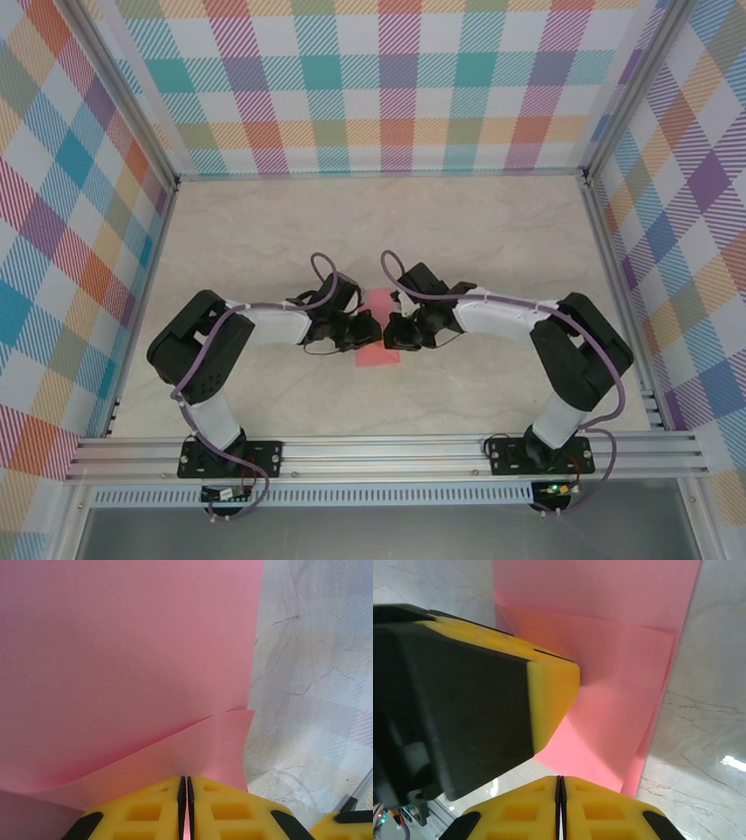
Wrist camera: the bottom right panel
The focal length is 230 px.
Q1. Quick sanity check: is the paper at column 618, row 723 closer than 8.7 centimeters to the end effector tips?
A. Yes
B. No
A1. A. Yes

